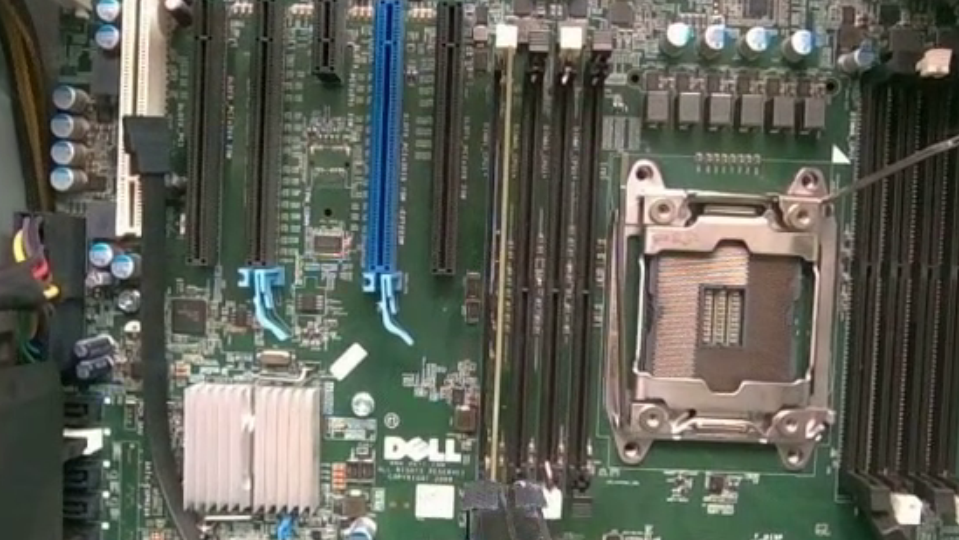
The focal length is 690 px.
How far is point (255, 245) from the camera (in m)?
0.23
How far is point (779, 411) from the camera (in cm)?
23.1
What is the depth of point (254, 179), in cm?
22.8
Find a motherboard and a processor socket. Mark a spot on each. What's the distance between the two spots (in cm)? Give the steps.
Motherboard: at (519, 147), depth ~ 23.3 cm
Processor socket: at (722, 287), depth ~ 23.1 cm
Offset in the image plane ~ 8.3 cm
Depth offset = 23.3 - 23.1 = 0.2 cm
Total distance = sqrt(offset in the image plane**2 + depth offset**2) = sqrt(8.3**2 + 0.2**2) = 8.3 cm
